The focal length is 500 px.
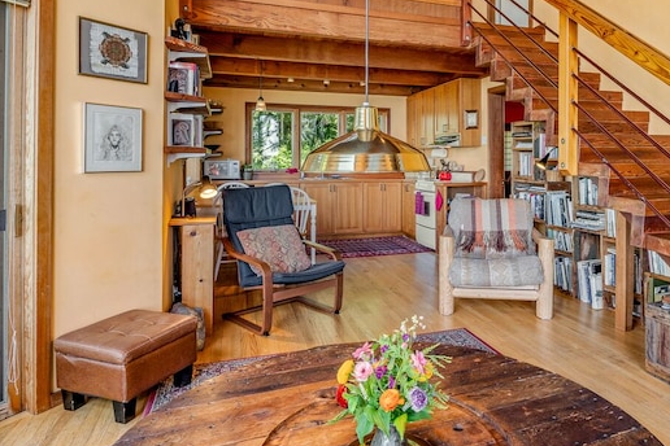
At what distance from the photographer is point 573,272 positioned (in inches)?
166

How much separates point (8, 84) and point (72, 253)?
892mm

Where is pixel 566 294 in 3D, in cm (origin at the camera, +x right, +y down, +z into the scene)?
(213, 63, 433)

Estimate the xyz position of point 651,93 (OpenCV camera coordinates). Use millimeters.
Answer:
(2517, -1022, 3474)

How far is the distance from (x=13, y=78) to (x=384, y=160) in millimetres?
2050

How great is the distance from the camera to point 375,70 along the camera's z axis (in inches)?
225

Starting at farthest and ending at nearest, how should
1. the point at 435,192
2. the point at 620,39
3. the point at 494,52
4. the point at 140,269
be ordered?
the point at 435,192 > the point at 494,52 > the point at 140,269 > the point at 620,39

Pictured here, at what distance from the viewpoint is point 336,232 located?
7462 mm

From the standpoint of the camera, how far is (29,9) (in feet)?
8.43

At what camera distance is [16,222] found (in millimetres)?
2704

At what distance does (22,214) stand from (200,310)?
1256mm

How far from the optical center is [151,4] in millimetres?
3022

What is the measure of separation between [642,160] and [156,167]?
3.15 meters

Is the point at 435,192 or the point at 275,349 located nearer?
the point at 275,349

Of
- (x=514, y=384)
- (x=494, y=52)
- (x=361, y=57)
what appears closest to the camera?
(x=514, y=384)

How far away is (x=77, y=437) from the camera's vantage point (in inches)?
103

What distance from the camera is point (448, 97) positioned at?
6.11 meters

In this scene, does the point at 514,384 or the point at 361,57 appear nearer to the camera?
the point at 514,384

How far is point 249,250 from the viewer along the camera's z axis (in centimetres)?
408

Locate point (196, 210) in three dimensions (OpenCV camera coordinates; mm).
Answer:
(-1022, -139, 4100)

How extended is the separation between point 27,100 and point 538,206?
3.96 metres

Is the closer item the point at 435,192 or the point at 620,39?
the point at 620,39

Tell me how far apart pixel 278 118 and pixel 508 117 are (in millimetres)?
3600
